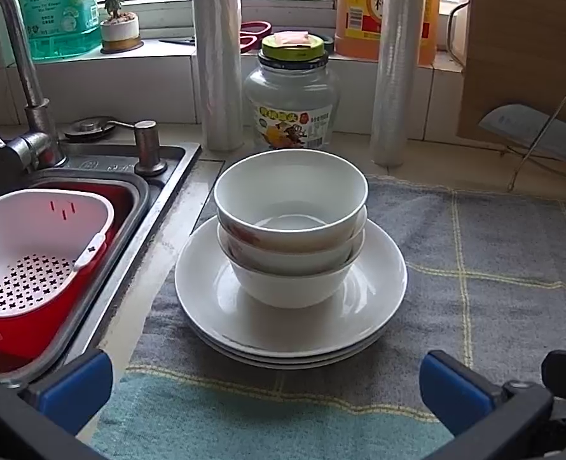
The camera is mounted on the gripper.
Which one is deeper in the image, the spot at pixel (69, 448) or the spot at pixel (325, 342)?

spot at pixel (325, 342)

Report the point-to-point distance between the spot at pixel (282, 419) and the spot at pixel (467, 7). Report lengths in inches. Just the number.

19.3

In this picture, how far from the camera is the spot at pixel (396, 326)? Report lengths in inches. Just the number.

14.8

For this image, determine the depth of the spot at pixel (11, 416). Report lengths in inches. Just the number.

3.0

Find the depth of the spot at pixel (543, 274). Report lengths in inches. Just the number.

16.9

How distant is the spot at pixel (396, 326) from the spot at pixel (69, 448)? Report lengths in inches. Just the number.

13.2

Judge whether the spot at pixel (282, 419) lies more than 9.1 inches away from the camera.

yes

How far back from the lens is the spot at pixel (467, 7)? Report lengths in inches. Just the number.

19.3

